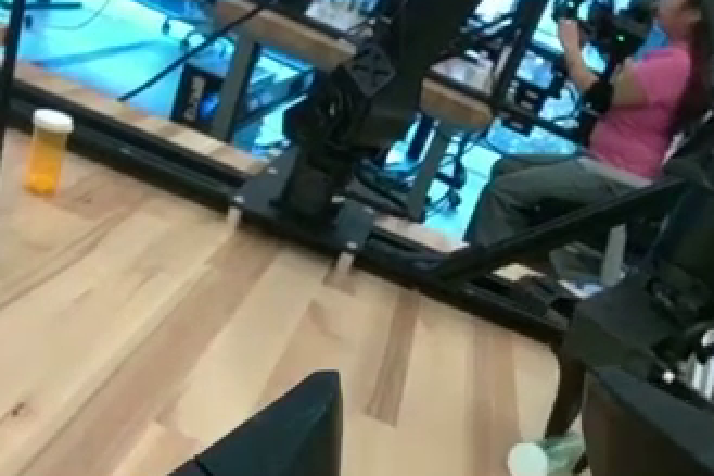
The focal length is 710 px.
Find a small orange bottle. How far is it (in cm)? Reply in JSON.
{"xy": [51, 120], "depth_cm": 51.9}
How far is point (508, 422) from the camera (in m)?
0.514
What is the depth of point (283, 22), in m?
1.885
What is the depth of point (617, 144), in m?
1.906
